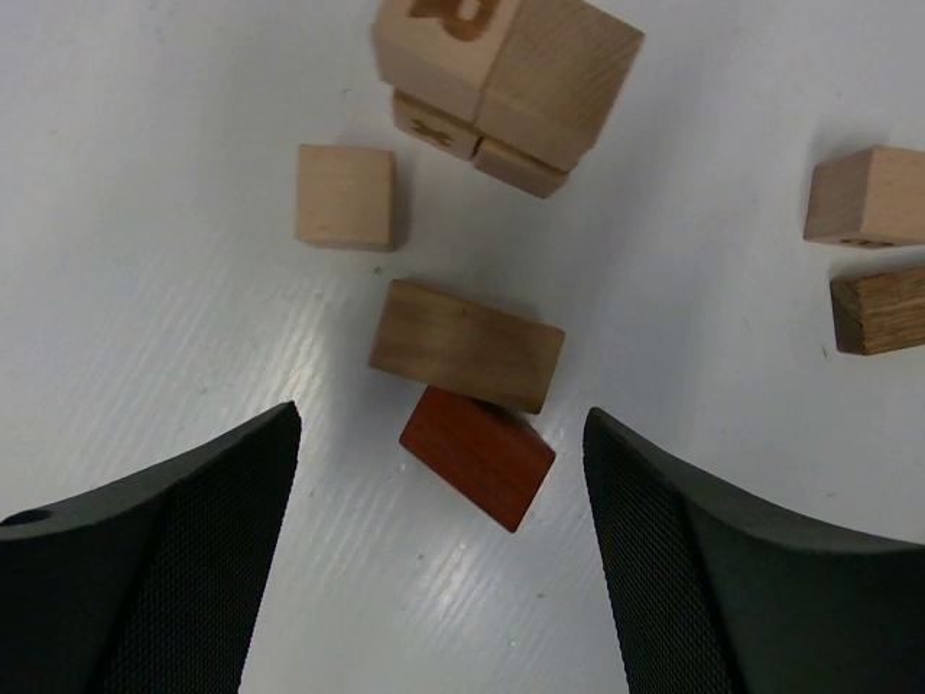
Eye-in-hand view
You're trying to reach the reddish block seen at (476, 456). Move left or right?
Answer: right
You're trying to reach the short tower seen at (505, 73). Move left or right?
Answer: right
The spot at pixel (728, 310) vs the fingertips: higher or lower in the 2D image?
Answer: higher
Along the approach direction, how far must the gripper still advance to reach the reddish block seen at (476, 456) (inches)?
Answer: about 0.5 in
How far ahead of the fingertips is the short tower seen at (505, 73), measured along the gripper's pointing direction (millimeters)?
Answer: about 54 mm
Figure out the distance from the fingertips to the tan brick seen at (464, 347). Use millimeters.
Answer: about 39 mm
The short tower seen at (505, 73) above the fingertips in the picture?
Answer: yes
